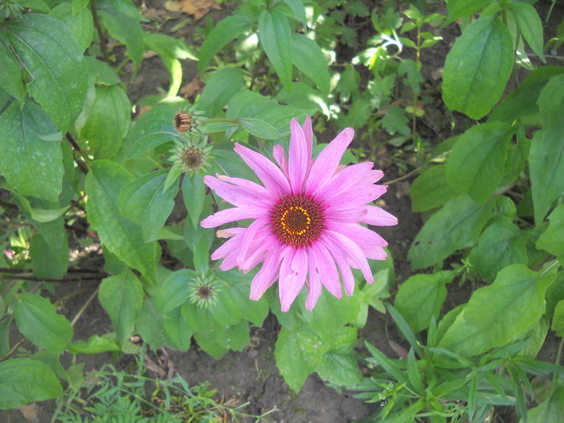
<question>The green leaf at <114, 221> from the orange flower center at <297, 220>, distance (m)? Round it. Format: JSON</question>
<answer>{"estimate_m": 0.13}</answer>
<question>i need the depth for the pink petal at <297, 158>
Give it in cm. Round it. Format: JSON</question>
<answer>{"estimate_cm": 39}</answer>
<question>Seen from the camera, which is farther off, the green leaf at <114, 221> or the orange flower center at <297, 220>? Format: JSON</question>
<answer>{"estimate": "green leaf"}</answer>
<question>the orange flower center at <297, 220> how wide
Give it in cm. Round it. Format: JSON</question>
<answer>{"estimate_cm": 3}</answer>
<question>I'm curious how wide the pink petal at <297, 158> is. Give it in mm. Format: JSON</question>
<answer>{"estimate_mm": 12}</answer>
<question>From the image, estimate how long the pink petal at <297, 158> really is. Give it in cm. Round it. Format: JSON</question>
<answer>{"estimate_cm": 4}</answer>
